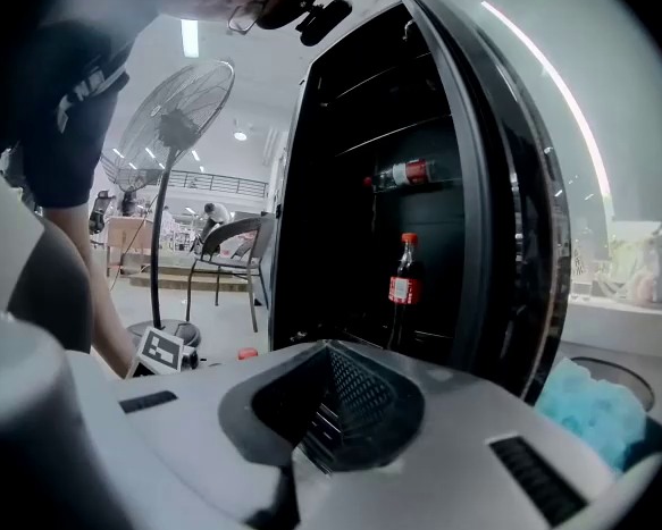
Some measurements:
Q: Compared with point x=237, y=321, is point x=261, y=309 closer to the camera? Yes or no?
A: No
Q: Depth of point x=216, y=310 from the viewer? In millimeters, please.
A: 1240mm
Q: I'd like to know the distance between point x=242, y=119 and point x=437, y=200. In millimeters, please.
A: 3579mm
Q: Estimate the true distance between point x=237, y=321 and point x=267, y=234. In millimeters, please.
A: 666mm
Q: Is point x=376, y=205 nearer the camera than point x=267, y=234, or is it the reverse?
A: Point x=376, y=205
Q: What's the 3D distance point x=261, y=309 to point x=216, y=310? In millimeters, please.
A: 424mm
Q: Is point x=437, y=200 more than 700mm from where the picture was taken? Yes or no?
A: No
Q: How far does point x=242, y=119 lie from the point of view of this shot? In millimeters, please.
A: 2266mm
